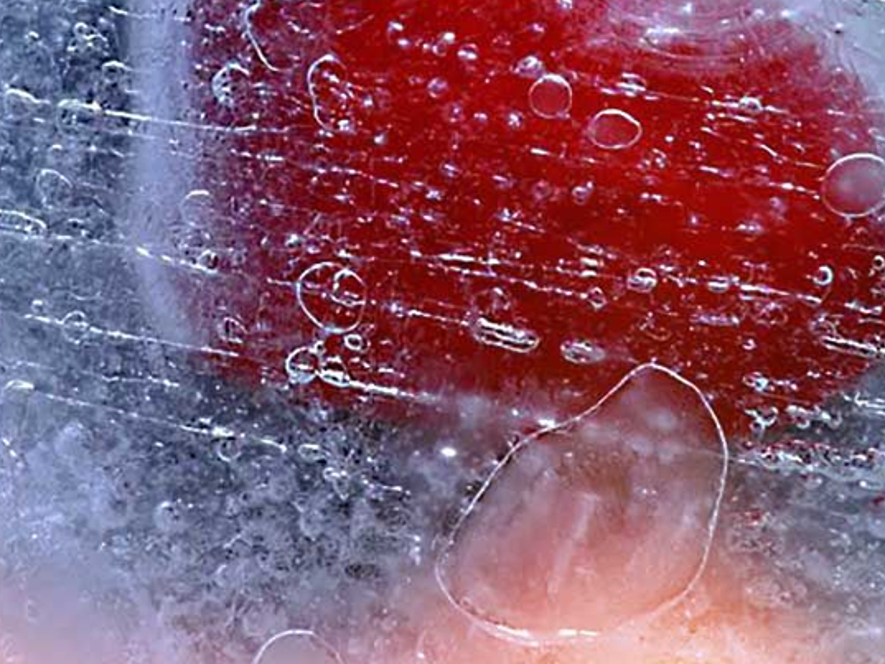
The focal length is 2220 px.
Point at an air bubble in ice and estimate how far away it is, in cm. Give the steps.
Pixel: (592, 518)
Opposite edges: (472, 618), (714, 416)
Size in the image = √((714 - 472)² + (618 - 416)²) = 315 px
Actual size ≈ 1.4 cm
Distance from the camera = focal length × actual size / size in the image = 2220 × 1.4 / 315 = 9.9 cm
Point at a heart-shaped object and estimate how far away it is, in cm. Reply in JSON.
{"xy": [506, 63], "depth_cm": 9.9}
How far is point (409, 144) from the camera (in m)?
0.100
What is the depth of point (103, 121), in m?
0.101
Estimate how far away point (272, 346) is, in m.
0.101
